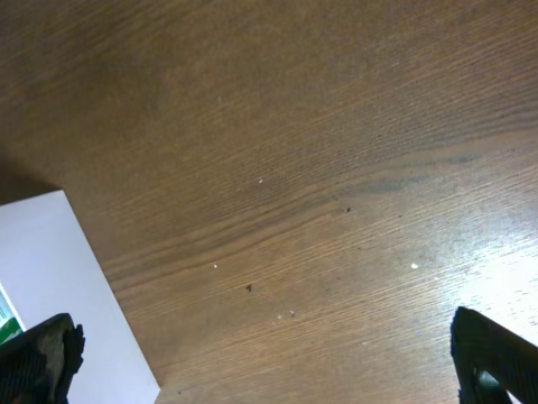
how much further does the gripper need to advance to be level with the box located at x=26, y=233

13.0 cm along the approach axis.

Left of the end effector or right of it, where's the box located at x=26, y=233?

My answer: left.

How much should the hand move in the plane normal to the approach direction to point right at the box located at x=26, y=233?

The gripper should go 14.6 cm left and 4.5 cm down.

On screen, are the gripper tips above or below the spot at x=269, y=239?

In the frame, the gripper tips are below the spot at x=269, y=239.

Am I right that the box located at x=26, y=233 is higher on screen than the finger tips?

Yes.

